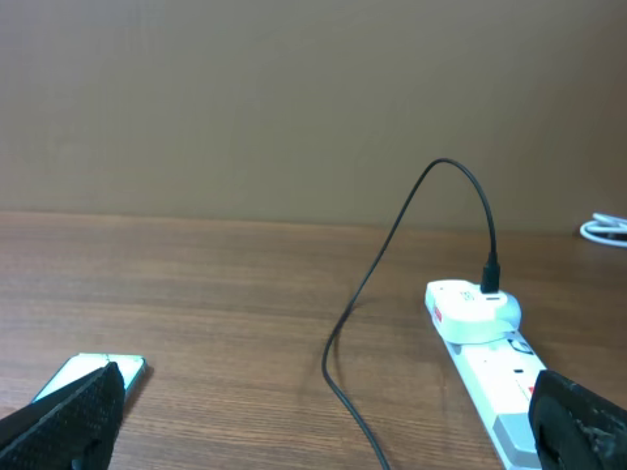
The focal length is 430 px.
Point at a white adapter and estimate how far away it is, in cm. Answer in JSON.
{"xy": [476, 317], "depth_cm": 34.9}
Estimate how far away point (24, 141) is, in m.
0.640
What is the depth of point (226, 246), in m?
0.579
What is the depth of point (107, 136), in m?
0.625
